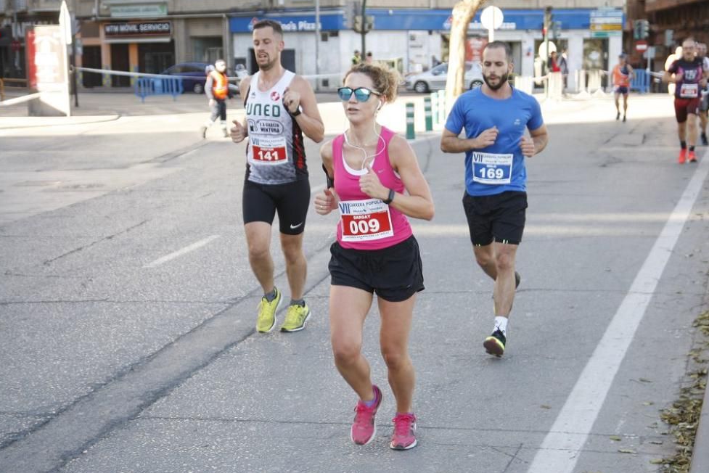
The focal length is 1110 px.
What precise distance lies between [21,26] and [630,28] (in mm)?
39176

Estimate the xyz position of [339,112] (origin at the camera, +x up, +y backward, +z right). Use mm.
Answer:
(3780, -33594, -441)

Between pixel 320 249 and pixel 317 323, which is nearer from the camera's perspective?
pixel 317 323

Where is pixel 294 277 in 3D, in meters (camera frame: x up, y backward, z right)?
(-0.28, -7.52, -0.41)

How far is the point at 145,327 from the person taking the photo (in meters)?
7.59

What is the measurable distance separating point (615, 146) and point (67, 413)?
626 inches

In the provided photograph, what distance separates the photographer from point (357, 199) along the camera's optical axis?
5008 millimetres

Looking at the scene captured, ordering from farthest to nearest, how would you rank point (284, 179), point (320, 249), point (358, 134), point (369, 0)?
point (369, 0) → point (320, 249) → point (284, 179) → point (358, 134)

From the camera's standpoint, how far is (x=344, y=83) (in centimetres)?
496

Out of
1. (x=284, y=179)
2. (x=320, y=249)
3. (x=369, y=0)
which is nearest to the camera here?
(x=284, y=179)

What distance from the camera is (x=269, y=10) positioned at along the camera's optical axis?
58.7 m

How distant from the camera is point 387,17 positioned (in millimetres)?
57867

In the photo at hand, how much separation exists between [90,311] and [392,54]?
5135cm

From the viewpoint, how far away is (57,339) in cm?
730

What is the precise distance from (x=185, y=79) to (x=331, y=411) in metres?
46.9

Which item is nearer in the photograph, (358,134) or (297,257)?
(358,134)

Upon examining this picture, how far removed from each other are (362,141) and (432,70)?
47047 mm

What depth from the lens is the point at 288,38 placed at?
58348 mm

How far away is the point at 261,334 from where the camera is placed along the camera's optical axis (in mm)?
7345

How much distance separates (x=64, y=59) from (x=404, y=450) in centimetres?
2678

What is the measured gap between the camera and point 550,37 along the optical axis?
46385 mm

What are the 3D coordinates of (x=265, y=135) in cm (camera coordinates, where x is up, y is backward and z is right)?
(66, -718, -58)

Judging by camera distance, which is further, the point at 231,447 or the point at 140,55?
the point at 140,55
